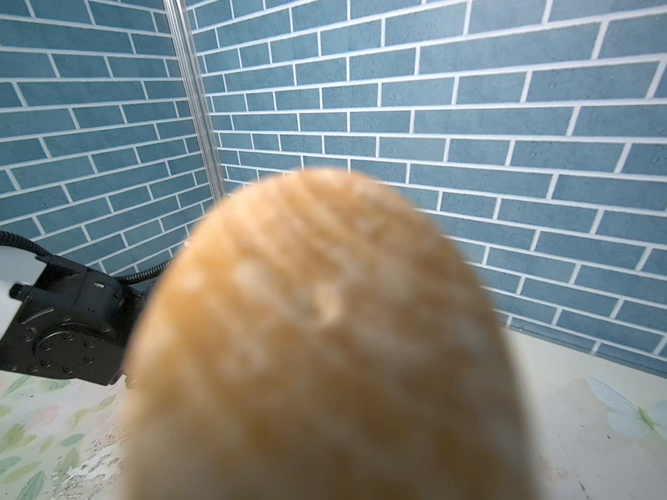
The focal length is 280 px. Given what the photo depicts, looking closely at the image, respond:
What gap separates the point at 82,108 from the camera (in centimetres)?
56.3

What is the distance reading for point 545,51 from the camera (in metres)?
0.394

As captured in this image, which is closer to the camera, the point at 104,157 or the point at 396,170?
the point at 396,170

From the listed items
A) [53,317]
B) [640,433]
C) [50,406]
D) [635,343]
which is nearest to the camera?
[53,317]

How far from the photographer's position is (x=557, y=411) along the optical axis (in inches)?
15.14

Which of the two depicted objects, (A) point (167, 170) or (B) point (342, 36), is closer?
(B) point (342, 36)

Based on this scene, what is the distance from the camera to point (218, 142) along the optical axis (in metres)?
0.796

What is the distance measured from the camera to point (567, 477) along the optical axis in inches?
12.56

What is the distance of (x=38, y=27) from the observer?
492 mm

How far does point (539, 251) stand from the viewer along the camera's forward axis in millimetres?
485

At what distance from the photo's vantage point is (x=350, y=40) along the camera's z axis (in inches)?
20.18

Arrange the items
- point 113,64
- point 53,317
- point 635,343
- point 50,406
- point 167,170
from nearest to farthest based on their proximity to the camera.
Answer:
point 53,317, point 50,406, point 635,343, point 113,64, point 167,170

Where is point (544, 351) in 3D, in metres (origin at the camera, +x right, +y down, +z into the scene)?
(0.342, 0.154, 0.466)

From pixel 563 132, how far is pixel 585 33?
0.352ft

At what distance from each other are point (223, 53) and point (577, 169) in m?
0.736

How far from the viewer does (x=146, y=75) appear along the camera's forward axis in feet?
2.137

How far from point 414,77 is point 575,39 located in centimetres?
20.2

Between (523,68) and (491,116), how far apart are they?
62 mm

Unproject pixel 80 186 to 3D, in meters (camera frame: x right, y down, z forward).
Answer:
(-0.542, -0.126, 0.581)

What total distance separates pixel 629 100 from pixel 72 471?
819mm

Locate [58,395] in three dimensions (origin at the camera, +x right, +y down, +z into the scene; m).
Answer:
(-0.436, 0.215, 0.419)

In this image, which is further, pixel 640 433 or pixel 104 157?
pixel 104 157

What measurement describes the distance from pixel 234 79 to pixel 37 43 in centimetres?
35.0
